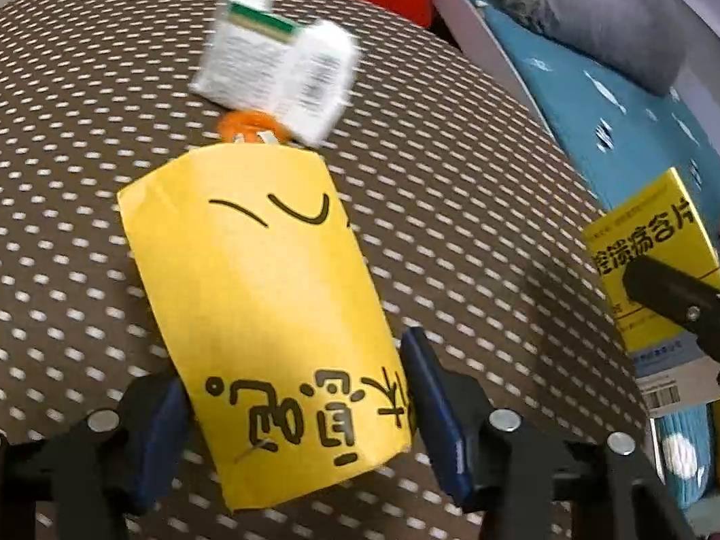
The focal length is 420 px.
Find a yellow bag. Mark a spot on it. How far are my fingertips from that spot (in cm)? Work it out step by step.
Where the fingertips would meet: pixel (301, 342), depth ≈ 13.1 cm
Yellow bag: pixel (265, 305), depth ≈ 9.2 cm
Ahead = object depth - fingertip depth = 9.2 - 13.1 = -3.9 cm
Right of the fingertips ≈ -0.8 cm
Down from the fingertips ≈ -1.9 cm
Distance = sqrt(ahead^2 + right^2 + down^2) = sqrt((-3.9)^2 + (-0.8)^2 + (-1.9)^2) = 4.4 cm
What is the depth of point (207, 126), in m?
0.204
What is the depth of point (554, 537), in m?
0.123
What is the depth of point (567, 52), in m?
1.005
